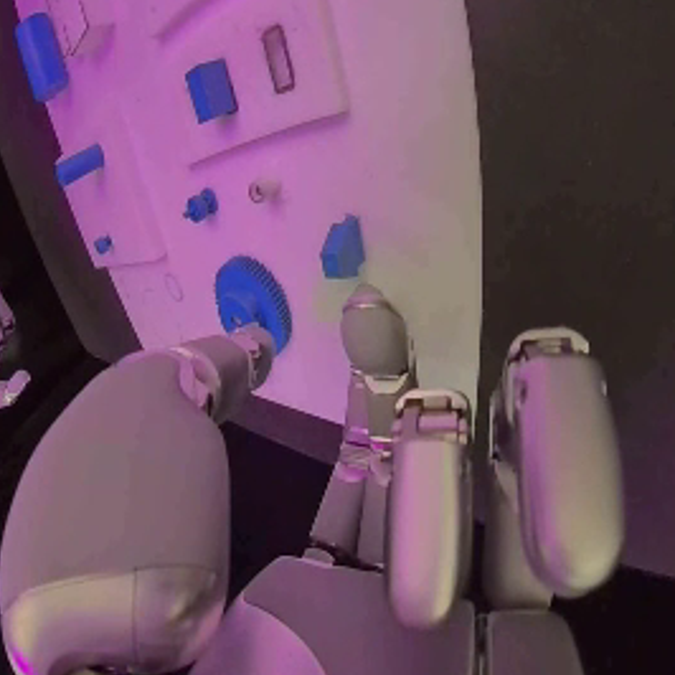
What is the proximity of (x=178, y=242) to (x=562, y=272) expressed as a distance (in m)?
0.250

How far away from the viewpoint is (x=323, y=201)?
17.3 centimetres

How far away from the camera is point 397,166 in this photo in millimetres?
145

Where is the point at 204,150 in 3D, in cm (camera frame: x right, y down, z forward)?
(-7.5, -8.9, 18.3)

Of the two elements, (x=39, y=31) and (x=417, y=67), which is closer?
(x=417, y=67)

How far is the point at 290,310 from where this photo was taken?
22.7 centimetres

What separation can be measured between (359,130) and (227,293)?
0.126 meters

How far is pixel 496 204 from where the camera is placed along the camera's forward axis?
0.134 metres

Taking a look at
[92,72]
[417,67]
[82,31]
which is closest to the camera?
[417,67]

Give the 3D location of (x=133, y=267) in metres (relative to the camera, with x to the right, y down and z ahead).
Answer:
(-0.199, -0.058, 0.302)

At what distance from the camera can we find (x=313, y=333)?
22.6 cm

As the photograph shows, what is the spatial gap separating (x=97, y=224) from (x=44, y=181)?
18.4 centimetres

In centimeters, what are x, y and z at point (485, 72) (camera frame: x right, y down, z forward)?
(5.6, -7.8, 11.0)

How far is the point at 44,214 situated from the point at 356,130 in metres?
0.507

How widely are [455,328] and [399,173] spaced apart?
6.9cm

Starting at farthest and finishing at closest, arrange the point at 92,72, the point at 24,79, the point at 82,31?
the point at 24,79, the point at 92,72, the point at 82,31

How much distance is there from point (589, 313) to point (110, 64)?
314mm

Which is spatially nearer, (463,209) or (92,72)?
(463,209)

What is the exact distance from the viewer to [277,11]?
12.3cm

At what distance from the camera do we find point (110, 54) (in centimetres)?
18.1

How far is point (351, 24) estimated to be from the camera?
120 mm

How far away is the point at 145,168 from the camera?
0.722 feet
